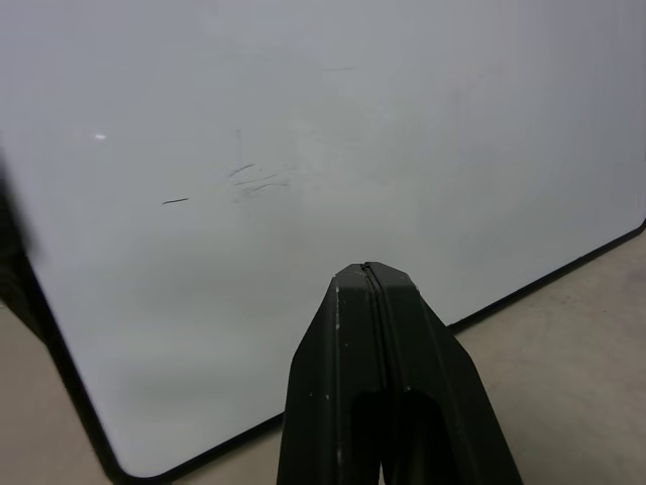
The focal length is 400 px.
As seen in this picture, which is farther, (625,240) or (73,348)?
(625,240)

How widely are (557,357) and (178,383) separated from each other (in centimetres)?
16.9

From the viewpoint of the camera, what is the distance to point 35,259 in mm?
113

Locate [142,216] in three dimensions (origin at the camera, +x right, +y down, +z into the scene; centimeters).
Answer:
(-5.6, -0.9, 12.4)

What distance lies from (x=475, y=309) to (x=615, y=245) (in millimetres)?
124

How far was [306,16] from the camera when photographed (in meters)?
0.136

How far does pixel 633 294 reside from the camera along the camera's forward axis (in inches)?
8.53

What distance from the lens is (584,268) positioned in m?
0.241

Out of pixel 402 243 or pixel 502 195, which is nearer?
pixel 402 243

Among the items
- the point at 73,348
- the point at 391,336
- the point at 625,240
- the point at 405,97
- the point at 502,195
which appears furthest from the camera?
the point at 625,240

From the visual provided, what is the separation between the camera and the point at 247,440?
15.8 centimetres

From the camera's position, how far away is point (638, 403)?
0.527 ft

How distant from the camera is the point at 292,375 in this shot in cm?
7.0

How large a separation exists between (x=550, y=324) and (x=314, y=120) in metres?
0.160

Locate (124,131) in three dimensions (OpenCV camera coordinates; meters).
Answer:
(-0.059, -0.033, 0.117)

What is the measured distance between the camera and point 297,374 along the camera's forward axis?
2.71 inches

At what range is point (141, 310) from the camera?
0.423ft

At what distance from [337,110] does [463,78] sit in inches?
2.47

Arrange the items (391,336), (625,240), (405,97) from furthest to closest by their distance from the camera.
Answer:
1. (625,240)
2. (405,97)
3. (391,336)

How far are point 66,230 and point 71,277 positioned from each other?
0.014m

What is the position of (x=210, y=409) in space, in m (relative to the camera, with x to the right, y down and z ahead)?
(-0.042, 0.062, 0.147)

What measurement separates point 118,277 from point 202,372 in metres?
0.045

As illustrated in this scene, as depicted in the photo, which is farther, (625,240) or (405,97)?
(625,240)
